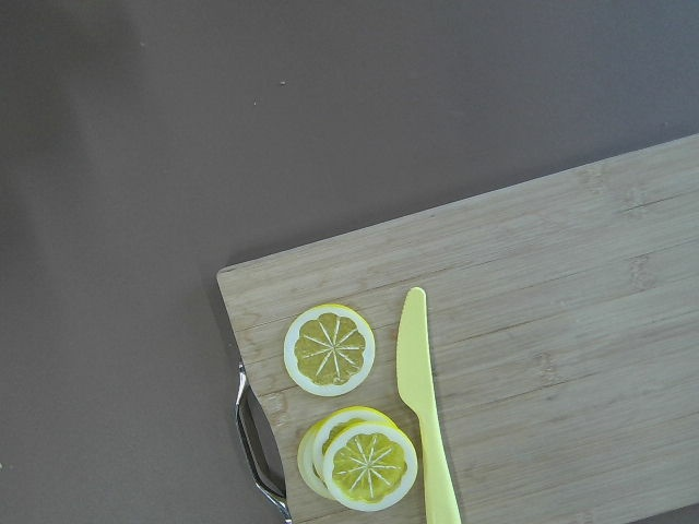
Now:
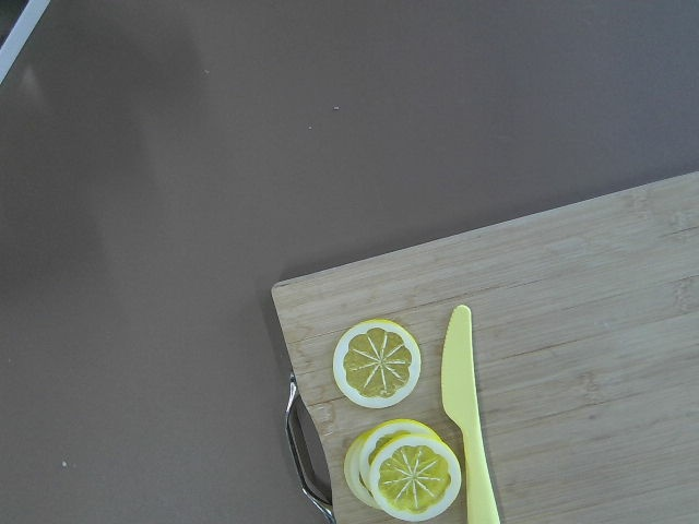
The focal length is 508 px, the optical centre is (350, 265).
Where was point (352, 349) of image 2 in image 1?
[303, 336]
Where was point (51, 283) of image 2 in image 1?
out of view
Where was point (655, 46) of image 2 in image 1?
[611, 17]
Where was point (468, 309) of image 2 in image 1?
[422, 291]
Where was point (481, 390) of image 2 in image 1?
[437, 374]
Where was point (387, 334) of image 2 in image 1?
[339, 319]
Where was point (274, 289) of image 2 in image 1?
[220, 275]
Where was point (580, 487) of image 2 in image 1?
[538, 469]
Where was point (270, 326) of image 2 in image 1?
[217, 314]
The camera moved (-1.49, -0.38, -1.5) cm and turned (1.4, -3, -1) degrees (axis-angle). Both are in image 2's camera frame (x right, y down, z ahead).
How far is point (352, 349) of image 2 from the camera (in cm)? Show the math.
In image 1: (303, 336)
Lens distortion: small
With the camera's turn undone = (303, 336) rotated by (-1.4, 3, 1) degrees = (328, 348)
Disparity in x = 328 - 352 = -24 px
Pixels from centre = 328 - 350 = -22 px
Depth = (focal length · move right - pixels from centre · move ahead) / disparity = (508 · (-1.49) - (-22) · (-1.5)) / (-24) = (-756.92 - 33) / (-24) = -789.92 / (-24) = 32.9 cm
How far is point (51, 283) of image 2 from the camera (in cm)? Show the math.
In image 1: out of view, so can't triangulate
Estimated depth ≈ 35.8 cm
